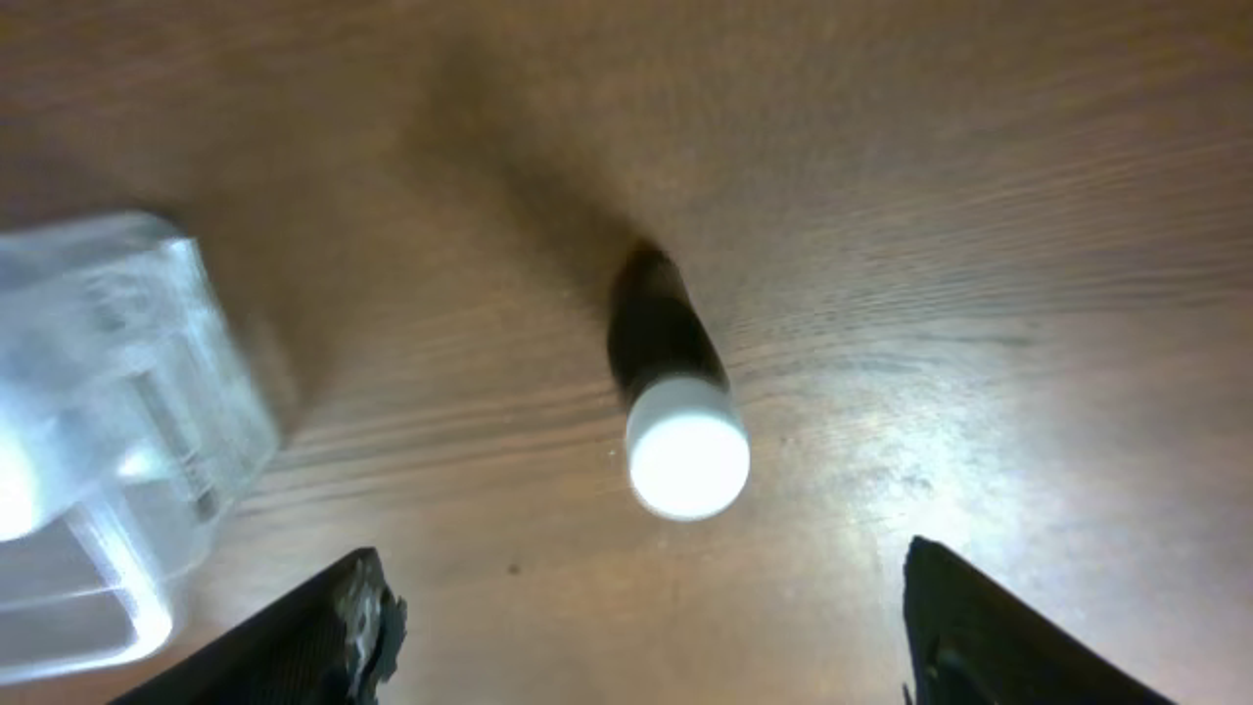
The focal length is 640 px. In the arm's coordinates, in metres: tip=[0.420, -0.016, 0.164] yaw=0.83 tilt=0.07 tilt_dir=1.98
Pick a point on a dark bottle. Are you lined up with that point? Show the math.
Dark bottle: pixel (686, 429)
Going straight down, the gripper lands at: (610, 286)
Gap right in the image ≈ 0.017 m
Gap up in the image ≈ -0.004 m
Image right, in the arm's axes = (cos(yaw), sin(yaw)) = (cos(0.83), sin(0.83)) = (0.675, 0.738)
Image up, in the arm's axes = (-sin(yaw), cos(yaw)) = (-0.738, 0.675)
Move = gap right * image right + gap up * image up = 0.017 * (0.675, 0.738) + (-0.004) * (-0.738, 0.675) = (0.014, 0.010) m
New position = tip + move = (0.420, -0.016) + (0.014, 0.010) = (0.434, -0.006) m
Distance to move = sqrt(0.014^2 + 0.010^2) = 0.017 m
Lined up (within 0.02 m)? 0.017 < 0.02, so yes
